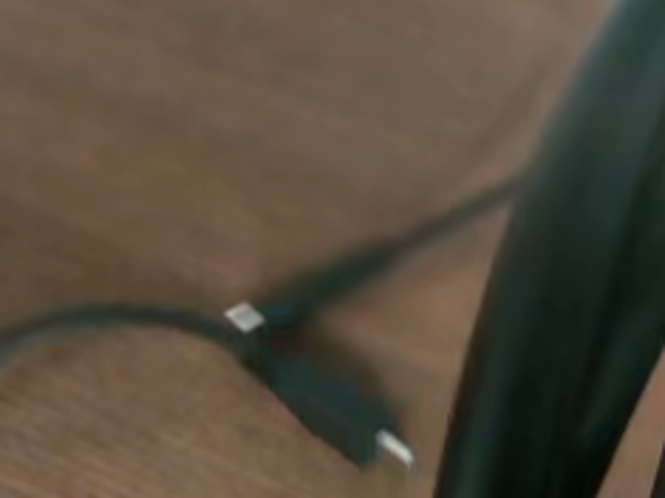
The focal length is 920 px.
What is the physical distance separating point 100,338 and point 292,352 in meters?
0.05

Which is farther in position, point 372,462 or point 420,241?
point 420,241

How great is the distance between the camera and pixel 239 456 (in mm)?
242

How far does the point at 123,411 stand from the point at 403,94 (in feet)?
0.40

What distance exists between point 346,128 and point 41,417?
0.385 ft

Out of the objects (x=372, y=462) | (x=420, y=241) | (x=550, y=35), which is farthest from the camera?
(x=550, y=35)

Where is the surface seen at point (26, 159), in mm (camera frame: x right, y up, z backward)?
(-88, 25, -282)

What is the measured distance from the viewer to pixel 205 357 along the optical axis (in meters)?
0.25

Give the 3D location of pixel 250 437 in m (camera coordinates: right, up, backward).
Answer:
(-0.021, -0.050, -0.244)

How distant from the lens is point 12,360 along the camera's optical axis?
0.26 meters

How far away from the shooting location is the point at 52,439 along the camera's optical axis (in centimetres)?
24.8

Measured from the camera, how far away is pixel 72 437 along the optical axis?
0.814 ft

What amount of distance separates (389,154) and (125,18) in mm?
94

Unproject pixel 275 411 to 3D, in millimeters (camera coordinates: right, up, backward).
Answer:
(-14, -44, -246)

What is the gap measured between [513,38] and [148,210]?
0.401 ft

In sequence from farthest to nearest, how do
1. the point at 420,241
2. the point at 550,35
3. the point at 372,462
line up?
the point at 550,35, the point at 420,241, the point at 372,462

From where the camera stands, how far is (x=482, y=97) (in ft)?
0.91

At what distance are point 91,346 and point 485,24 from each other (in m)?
0.15

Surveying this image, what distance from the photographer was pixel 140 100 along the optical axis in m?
0.29

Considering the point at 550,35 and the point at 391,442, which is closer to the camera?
the point at 391,442

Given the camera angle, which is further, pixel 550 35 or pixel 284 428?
pixel 550 35

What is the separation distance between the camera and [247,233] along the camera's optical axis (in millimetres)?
267

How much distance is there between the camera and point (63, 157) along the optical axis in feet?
0.92
